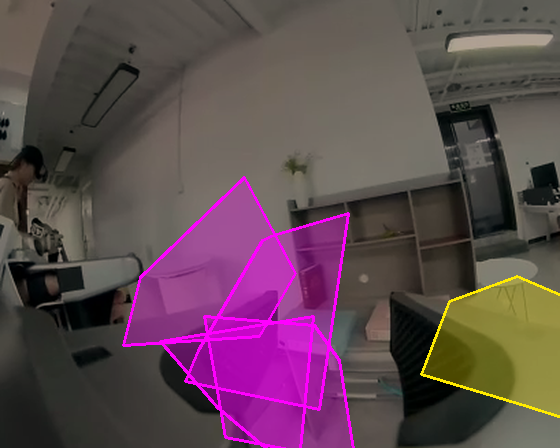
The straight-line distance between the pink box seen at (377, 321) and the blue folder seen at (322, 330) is 0.7 feet.
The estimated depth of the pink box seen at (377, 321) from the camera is 2.3 feet.
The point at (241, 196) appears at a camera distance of 4.7 feet.
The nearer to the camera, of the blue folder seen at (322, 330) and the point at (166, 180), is the blue folder seen at (322, 330).
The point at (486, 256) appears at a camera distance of 7.3 feet.
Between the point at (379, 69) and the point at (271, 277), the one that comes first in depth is the point at (379, 69).
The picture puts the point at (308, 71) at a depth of 3.7 feet.
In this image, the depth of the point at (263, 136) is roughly 4.3 feet.
